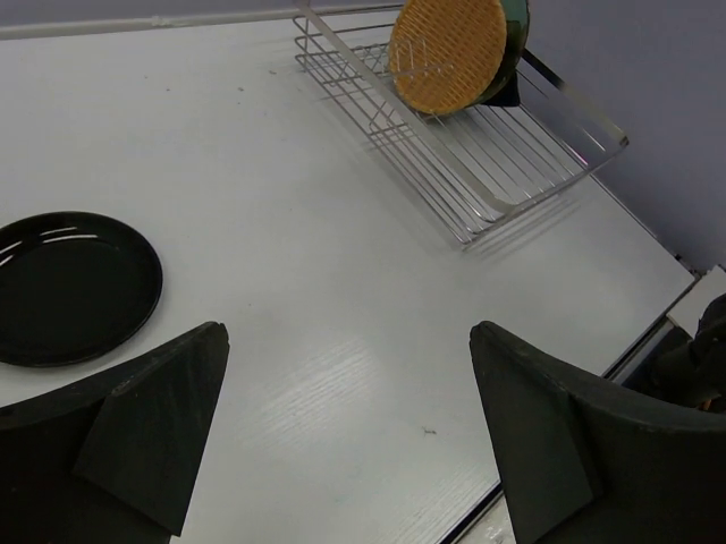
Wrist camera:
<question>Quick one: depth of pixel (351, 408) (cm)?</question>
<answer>40.1 cm</answer>
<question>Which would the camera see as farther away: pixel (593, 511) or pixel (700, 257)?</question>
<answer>pixel (700, 257)</answer>
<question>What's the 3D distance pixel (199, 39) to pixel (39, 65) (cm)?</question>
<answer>20.1 cm</answer>
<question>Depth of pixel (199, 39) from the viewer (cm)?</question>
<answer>61.5 cm</answer>
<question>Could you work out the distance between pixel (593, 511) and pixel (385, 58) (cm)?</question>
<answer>77.2 cm</answer>
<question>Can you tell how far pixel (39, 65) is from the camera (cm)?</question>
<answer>50.3 cm</answer>
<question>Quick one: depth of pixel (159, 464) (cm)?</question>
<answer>10.2 cm</answer>
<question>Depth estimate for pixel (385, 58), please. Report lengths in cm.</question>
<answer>73.1 cm</answer>
